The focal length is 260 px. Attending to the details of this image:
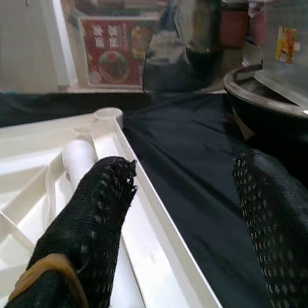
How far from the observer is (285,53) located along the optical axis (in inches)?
13.63

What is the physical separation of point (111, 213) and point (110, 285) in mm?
18

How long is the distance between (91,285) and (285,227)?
0.159ft

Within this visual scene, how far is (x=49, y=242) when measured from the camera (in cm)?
5.9

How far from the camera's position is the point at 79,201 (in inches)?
2.70

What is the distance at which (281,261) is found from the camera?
0.211ft

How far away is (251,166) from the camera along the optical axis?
0.274 ft

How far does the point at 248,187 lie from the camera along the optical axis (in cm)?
8.5

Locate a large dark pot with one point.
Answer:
(298, 122)

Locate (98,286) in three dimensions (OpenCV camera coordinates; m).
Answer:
(-0.013, 0.032, 0.062)

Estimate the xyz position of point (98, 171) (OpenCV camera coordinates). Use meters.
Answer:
(-0.018, 0.005, 0.082)

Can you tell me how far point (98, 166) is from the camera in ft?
0.280

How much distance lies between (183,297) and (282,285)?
0.372 feet

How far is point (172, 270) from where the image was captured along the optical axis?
0.586 ft

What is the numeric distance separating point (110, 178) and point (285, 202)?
50 mm
